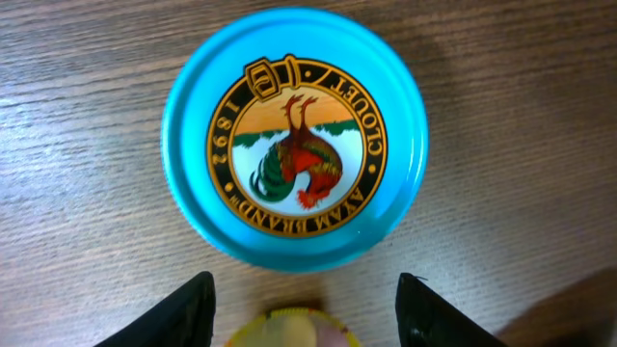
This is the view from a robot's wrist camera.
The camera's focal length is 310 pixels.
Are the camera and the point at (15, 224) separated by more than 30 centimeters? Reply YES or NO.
NO.
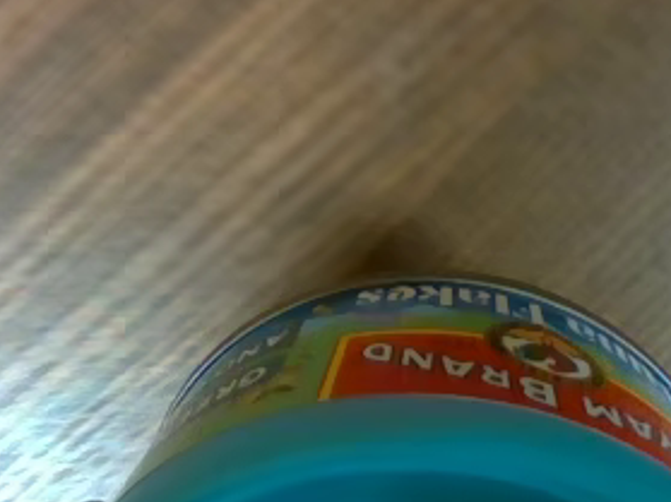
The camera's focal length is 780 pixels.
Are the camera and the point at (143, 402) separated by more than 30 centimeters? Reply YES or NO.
NO.
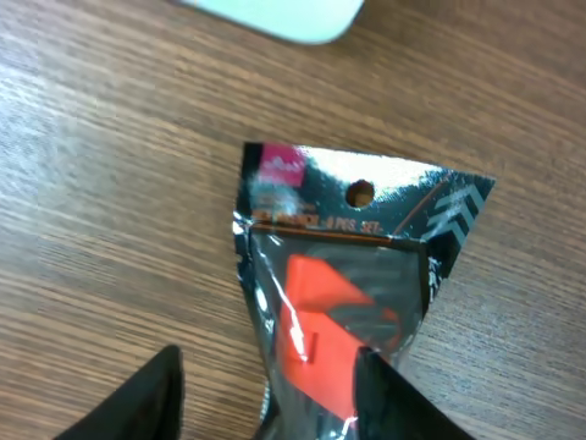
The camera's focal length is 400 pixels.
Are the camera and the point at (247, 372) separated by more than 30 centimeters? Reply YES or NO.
NO.
